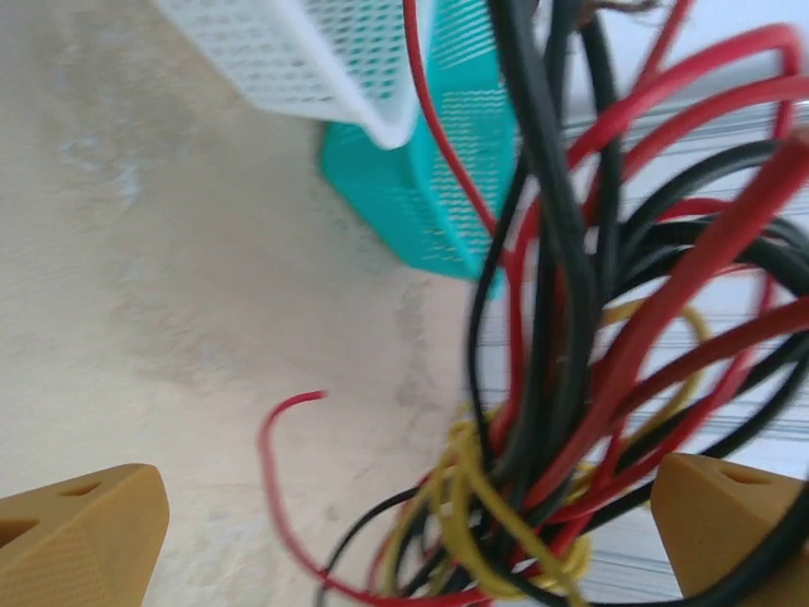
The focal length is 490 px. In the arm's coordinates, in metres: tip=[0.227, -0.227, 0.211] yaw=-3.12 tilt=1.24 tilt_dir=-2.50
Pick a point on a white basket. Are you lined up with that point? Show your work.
White basket: at (324, 60)
Going straight down, the gripper lands: left of the picture
Error right in the picture ≈ 0.099 m
Error up in the picture ≈ 0.168 m
Picture right, in the arm's axes = (cos(yaw), sin(yaw)) = (cos(-3.12), sin(-3.12)) = (-1.000, -0.022)
Picture up, in the arm's axes = (-sin(yaw), cos(yaw)) = (0.022, -1.000)
Move = error right · picture right + error up · picture up = 0.099 · (-1.000, -0.022) + 0.168 · (0.022, -1.000) = (-0.095, -0.170) m
New position = tip + move = (0.227, -0.227) + (-0.095, -0.170) = (0.132, -0.397) m
Distance to move = √((-0.095)² + (-0.170)²) = 0.195 m
Lined up (within 0.02 m)? 0.195 ≥ 0.02, so no
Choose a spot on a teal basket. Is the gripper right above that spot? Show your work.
Teal basket: at (402, 190)
Going straight down, the gripper lands: left of the picture
Error right in the picture ≈ 0.240 m
Error up in the picture ≈ 0.151 m
Picture right, in the arm's axes = (cos(yaw), sin(yaw)) = (cos(-3.12), sin(-3.12)) = (-1.000, -0.022)
Picture up, in the arm's axes = (-sin(yaw), cos(yaw)) = (0.022, -1.000)
Move = error right · picture right + error up · picture up = 0.240 · (-1.000, -0.022) + 0.151 · (0.022, -1.000) = (-0.237, -0.156) m
New position = tip + move = (0.227, -0.227) + (-0.237, -0.156) = (-0.010, -0.383) m
Distance to move = √((-0.237)² + (-0.156)²) = 0.284 m
Lined up (within 0.02 m)? 0.284 ≥ 0.02, so no
